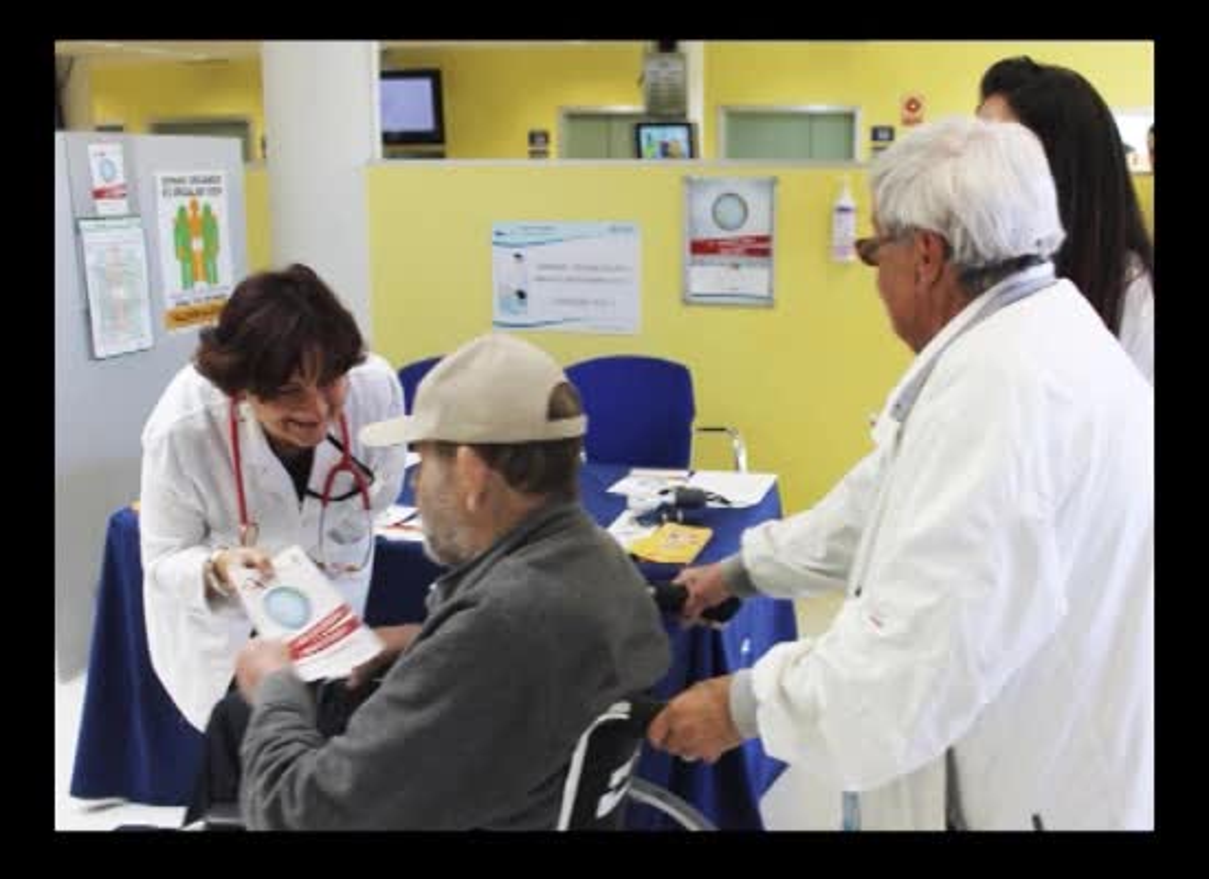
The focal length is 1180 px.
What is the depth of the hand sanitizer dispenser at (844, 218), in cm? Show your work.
Edges: (843, 183), (843, 263)
Physical span ≈ 27.8 cm
Span in pixels = 263 − 183 = 80 px
Distance = focal length × physical span ÷ span in pixels = 1180 × 27.8 ÷ 80 = 410.1 cm
